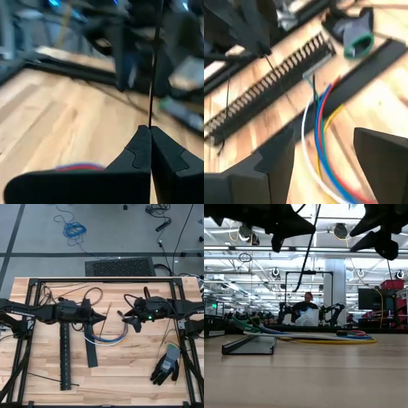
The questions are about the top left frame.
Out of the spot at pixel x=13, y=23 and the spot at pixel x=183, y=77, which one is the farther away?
spot at pixel x=13, y=23
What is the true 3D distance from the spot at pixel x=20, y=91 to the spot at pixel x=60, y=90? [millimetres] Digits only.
101
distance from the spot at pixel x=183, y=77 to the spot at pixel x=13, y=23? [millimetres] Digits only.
1365
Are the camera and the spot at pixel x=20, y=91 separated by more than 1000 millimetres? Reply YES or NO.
NO
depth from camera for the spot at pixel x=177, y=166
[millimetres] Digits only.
58
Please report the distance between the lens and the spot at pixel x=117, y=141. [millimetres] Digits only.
413
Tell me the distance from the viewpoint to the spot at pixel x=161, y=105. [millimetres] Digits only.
506
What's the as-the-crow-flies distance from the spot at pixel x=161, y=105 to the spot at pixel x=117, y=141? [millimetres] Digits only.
183
